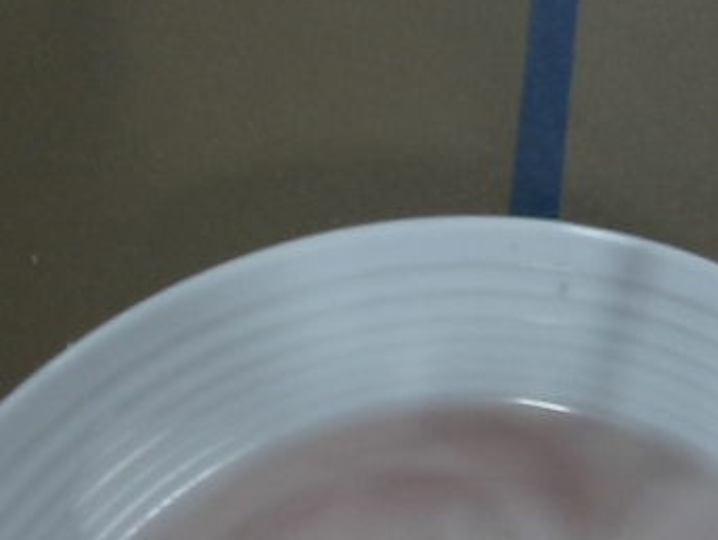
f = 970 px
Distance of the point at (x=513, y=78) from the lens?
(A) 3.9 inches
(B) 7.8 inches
B
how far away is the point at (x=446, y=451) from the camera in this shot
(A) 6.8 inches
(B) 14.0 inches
A
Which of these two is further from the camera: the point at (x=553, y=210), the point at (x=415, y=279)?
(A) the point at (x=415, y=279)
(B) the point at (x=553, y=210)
B
